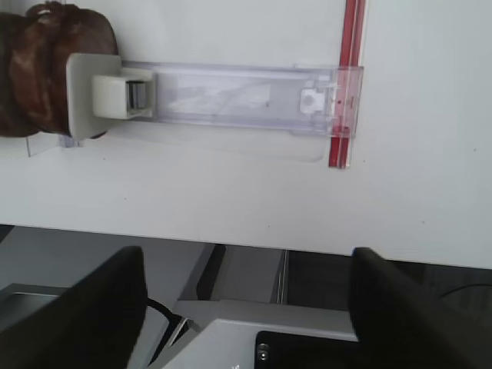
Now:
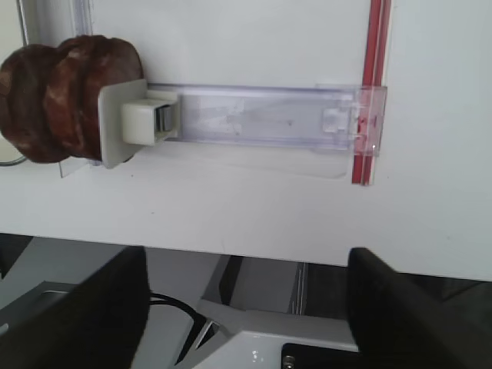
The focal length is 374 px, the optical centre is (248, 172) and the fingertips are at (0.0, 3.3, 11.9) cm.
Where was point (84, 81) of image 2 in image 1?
[53, 49]
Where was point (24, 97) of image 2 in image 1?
out of view
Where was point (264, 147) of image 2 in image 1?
[241, 128]
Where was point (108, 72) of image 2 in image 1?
[79, 41]
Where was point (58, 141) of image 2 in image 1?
[24, 112]
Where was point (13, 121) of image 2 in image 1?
out of view
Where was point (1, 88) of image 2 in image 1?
out of view
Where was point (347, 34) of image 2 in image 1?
[324, 14]
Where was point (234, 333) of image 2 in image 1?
[207, 323]
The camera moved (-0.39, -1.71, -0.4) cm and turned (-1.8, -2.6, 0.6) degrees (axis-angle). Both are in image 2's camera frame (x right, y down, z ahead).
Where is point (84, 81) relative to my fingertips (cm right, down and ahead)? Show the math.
Same point in image 1: (53, 49)
Lens distortion: small
With the camera's turn undone = (53, 49) rotated by (1.8, 2.6, -0.6) degrees = (71, 41)
Parallax in y = 41 - 81 = -40 px
Pixels from centre = 41 - 172 = -131 px
Depth = (focal length * move down - pixels from centre * move ahead) / parallax = (374 * (-1.71) - (-131) * (-0.4)) / (-40) = (-639.54 - 52.4) / (-40) = -691.94 / (-40) = 17.3 cm
Right of the camera = (x - centre x) * depth / focal length = (84 - 248) * 17.3 / 374 = -7.6 cm
Down from the camera = (y - centre y) * depth / focal length = (81 - 172) * 17.3 / 374 = -4.2 cm
Offset = (right, down, depth) - fingertips = (-7.6, -4.2, 17.3) - (0.0, 3.3, 11.9) = (-7.6, -7.5, 5.4) cm
If I closed now, would that point be between the fingertips? no
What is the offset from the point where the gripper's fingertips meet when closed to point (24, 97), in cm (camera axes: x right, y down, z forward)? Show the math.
Same point in image 1: out of view, so can't triangulate
Depth by eye: about 17.0 cm
Right of the camera: about -10.0 cm
Down from the camera: about -3.4 cm
Offset = (right, down, depth) - fingertips = (-10.0, -3.4, 17.0) - (0.0, 3.3, 11.9) = (-10.0, -6.7, 5.1) cm
If I closed now, would that point be between the fingertips? no
